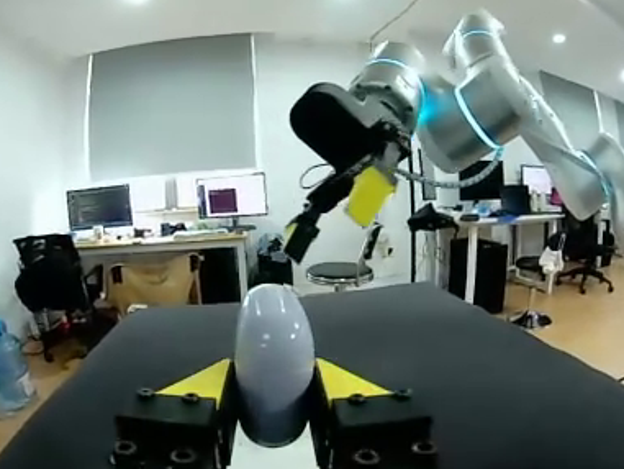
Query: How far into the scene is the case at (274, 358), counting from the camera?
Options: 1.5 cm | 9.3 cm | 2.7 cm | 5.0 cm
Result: 9.3 cm
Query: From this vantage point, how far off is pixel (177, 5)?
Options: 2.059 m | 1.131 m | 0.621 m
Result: 2.059 m
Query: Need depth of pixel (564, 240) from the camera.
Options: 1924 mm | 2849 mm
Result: 1924 mm
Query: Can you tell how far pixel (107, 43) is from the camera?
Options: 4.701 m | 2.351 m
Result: 2.351 m
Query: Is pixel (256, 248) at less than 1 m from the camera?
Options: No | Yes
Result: No
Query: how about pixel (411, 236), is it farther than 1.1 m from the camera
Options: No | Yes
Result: Yes
